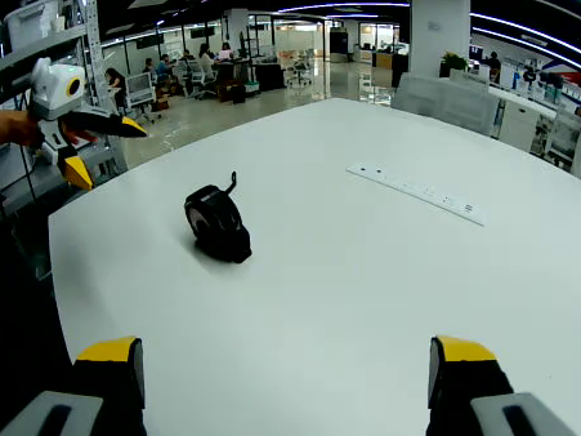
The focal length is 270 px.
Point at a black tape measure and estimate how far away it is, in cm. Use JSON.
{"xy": [213, 216], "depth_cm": 31.7}
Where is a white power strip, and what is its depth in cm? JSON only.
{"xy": [367, 170], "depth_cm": 54.4}
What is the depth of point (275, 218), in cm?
42.3
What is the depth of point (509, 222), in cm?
37.9
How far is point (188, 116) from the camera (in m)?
3.872
